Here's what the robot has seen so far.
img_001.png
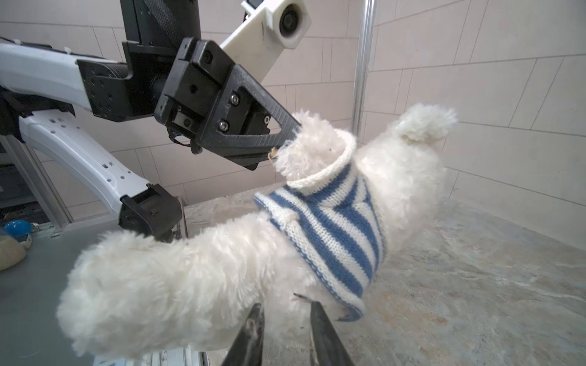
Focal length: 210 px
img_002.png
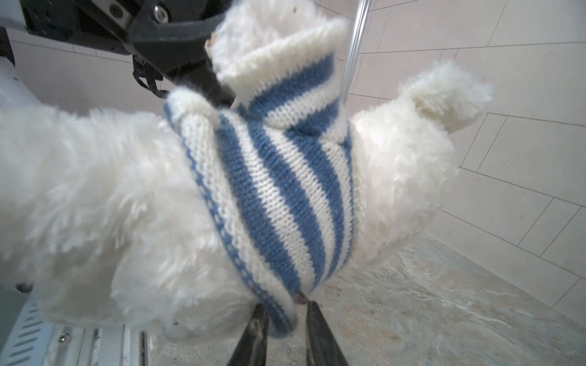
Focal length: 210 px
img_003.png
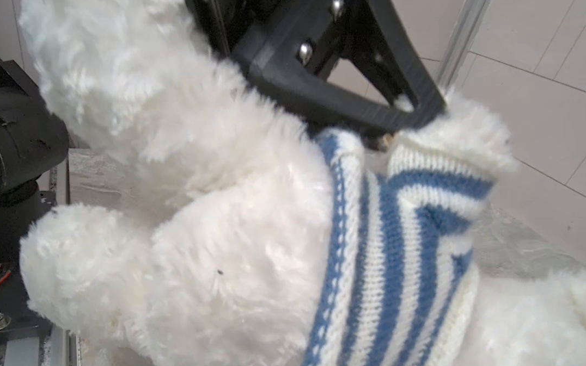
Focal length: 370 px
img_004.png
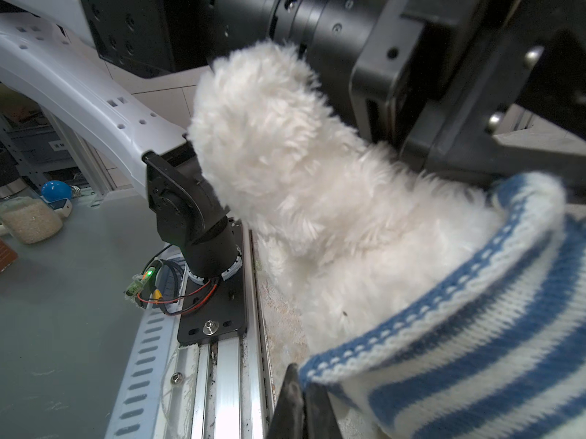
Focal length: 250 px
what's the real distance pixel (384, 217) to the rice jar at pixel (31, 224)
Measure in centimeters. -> 54.6 centimetres
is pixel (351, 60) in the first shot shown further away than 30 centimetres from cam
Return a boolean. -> True
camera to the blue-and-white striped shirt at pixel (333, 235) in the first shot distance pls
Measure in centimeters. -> 12.2 centimetres
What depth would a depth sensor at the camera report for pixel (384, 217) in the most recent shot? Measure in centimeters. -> 8.0 centimetres
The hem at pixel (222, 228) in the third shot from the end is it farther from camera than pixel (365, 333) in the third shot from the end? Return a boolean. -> False
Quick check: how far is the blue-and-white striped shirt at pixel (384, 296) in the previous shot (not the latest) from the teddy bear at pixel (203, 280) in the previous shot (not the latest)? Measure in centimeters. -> 4.5 centimetres
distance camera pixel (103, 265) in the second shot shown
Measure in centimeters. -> 6.8 centimetres
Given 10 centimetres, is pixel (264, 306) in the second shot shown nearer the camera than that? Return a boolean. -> True
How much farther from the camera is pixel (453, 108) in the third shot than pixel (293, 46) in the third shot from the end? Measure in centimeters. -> 10.2 centimetres
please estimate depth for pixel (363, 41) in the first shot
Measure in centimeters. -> 75.0 centimetres
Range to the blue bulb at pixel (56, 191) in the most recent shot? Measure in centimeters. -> 48.8 centimetres
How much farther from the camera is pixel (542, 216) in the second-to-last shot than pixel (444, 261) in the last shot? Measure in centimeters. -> 62.0 centimetres
